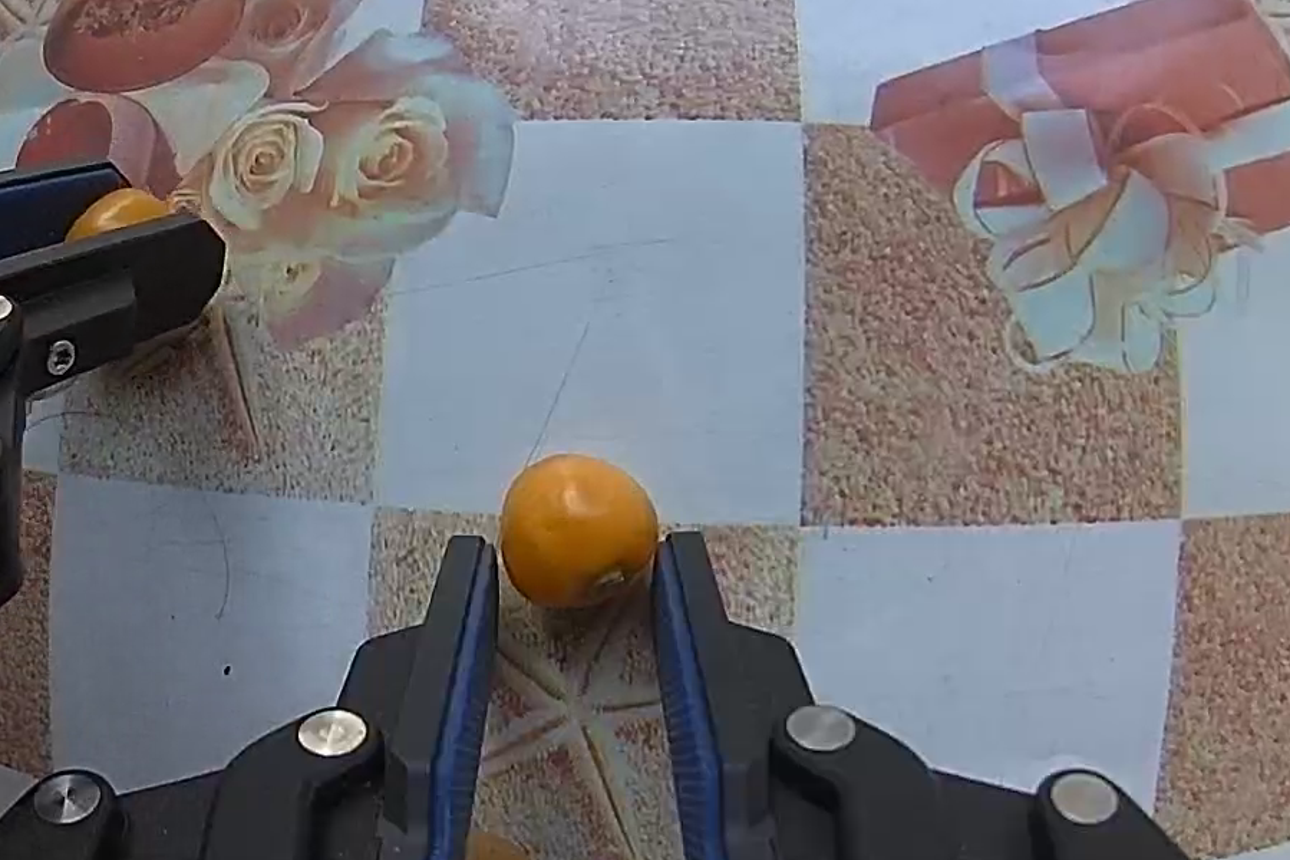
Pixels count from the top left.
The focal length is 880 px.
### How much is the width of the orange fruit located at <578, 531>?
0.8 inches

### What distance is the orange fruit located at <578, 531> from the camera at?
4.4 inches

